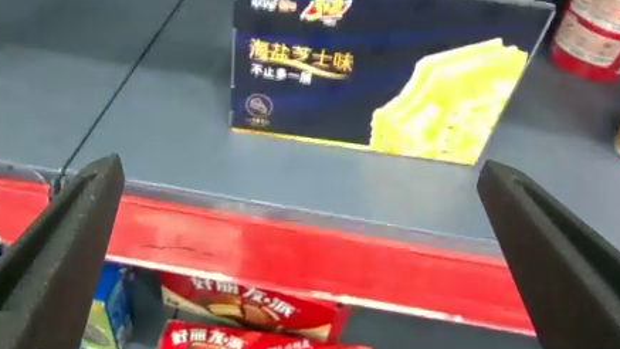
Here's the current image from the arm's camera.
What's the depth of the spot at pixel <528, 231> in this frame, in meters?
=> Roughly 0.103 m.
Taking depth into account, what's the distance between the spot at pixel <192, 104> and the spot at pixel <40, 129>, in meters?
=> approx 0.100 m
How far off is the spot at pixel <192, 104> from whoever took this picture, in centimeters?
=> 32.4 cm or so.
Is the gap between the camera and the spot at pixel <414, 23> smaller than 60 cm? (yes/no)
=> yes
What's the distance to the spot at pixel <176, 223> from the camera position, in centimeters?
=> Approximately 25.4 cm.
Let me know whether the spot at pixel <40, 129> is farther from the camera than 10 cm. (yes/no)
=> yes
